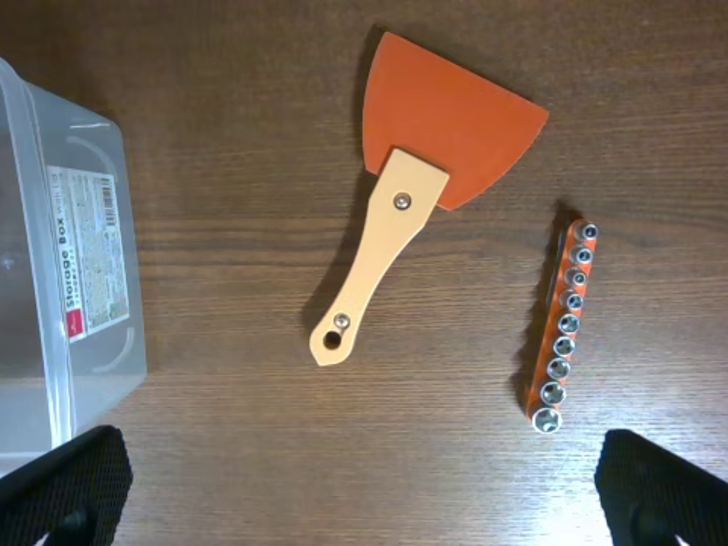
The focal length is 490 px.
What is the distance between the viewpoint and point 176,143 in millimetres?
293

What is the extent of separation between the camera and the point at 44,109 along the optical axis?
0.213 metres

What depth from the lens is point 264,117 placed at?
288mm

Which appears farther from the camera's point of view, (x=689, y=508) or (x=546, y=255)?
(x=546, y=255)

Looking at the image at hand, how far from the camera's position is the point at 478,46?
0.904 ft

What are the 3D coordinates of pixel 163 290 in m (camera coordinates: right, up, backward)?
(-0.125, -0.011, -0.304)

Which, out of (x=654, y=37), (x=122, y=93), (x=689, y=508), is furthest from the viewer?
(x=122, y=93)

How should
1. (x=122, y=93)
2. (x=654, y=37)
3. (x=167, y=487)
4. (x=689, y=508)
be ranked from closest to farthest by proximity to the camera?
(x=689, y=508)
(x=654, y=37)
(x=122, y=93)
(x=167, y=487)

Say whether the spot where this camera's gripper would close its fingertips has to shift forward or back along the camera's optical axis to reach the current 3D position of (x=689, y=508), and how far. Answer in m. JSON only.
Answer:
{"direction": "back", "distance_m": 0.025}

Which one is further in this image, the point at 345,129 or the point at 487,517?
the point at 487,517

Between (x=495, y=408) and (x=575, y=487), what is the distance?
0.232 ft

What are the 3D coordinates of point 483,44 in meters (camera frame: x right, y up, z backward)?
(0.067, 0.128, -0.275)

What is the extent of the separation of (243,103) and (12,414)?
0.762 ft

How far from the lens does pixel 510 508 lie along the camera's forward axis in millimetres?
307

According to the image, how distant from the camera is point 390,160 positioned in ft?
0.884

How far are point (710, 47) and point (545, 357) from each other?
0.192 meters

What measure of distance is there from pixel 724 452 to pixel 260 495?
28.6cm

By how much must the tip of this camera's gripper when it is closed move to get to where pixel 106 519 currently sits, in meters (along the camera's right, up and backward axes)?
(-0.046, -0.010, 0.006)

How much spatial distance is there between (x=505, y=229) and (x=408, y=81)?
0.328ft

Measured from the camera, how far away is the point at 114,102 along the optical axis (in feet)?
0.960

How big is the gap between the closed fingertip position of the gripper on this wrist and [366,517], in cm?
25.1

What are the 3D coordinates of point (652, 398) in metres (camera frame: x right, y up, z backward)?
(0.172, -0.074, -0.293)

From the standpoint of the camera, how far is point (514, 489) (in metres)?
0.305

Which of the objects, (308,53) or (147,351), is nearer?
(308,53)

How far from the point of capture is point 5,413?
0.295 m

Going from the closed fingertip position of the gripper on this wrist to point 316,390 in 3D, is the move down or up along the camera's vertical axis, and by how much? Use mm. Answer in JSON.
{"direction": "down", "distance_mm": 38}

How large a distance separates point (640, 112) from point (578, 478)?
0.218 m
